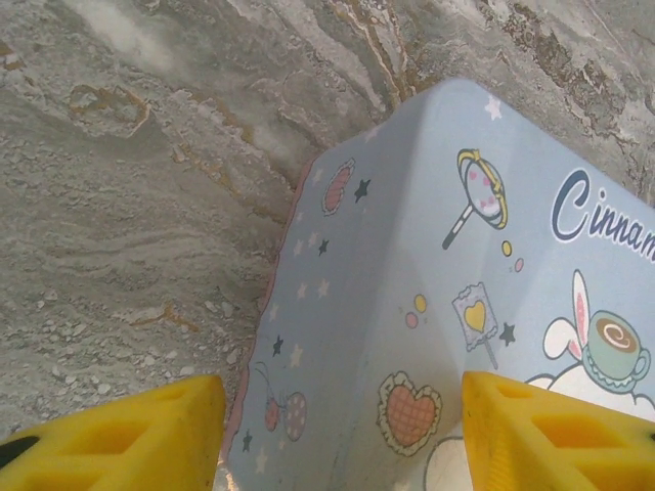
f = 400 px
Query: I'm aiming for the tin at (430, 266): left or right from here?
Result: right
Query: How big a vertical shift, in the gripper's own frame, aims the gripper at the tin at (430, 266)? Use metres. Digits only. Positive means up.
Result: 0.030
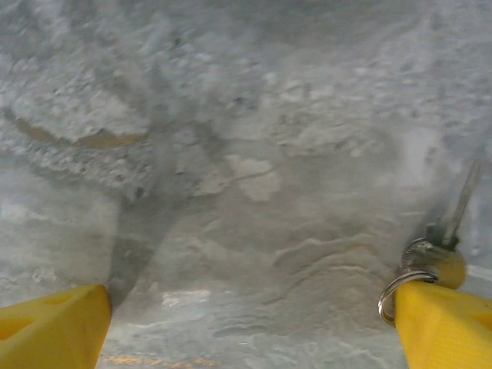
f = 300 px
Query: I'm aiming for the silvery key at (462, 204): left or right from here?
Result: right
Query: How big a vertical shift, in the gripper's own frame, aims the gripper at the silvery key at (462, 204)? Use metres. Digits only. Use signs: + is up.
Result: 0.029
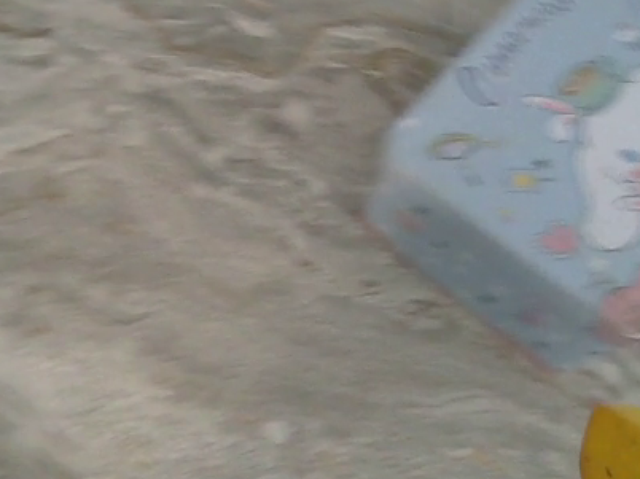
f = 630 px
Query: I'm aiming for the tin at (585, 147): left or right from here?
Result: right
